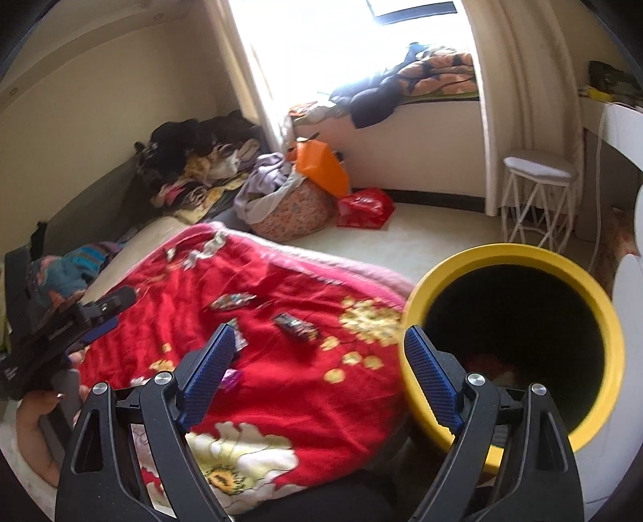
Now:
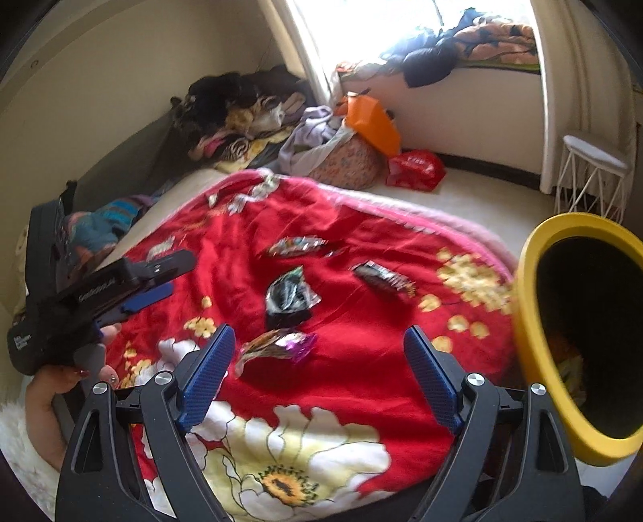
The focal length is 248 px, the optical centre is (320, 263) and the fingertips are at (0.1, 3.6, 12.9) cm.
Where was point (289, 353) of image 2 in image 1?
[223, 384]
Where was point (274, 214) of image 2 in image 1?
[217, 273]
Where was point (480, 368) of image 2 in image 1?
[373, 393]
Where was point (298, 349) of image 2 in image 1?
[229, 381]
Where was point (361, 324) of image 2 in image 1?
[276, 361]
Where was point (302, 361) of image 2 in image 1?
[233, 390]
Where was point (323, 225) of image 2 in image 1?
[254, 282]
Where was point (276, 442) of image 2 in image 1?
[216, 448]
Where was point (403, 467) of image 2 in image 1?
[309, 467]
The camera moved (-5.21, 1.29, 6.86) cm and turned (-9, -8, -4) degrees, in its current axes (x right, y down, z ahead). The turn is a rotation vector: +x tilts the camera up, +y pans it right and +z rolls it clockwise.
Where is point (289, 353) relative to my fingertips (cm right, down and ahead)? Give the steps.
Match in image 1: (223, 384)
Lens distortion: too large to triangulate
Depth: about 17.9 cm
Right of the camera: about -2.3 cm
Down from the camera: about 6.8 cm
Offset = (right, down, depth) - fingertips = (-2.3, 6.8, 17.9) - (0.1, 3.6, 12.9) = (-2.4, 3.2, 5.0) cm
Is that point where the fingertips would close? no
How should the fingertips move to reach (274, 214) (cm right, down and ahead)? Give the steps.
Match in image 1: (217, 273)
Lens distortion: too large to triangulate
Depth: about 36.1 cm
Right of the camera: about -6.9 cm
Down from the camera: about -7.4 cm
Offset = (right, down, depth) - fingertips = (-6.9, -7.4, 36.1) - (0.1, 3.6, 12.9) = (-7.0, -11.0, 23.2) cm
Is that point where the fingertips would close? no
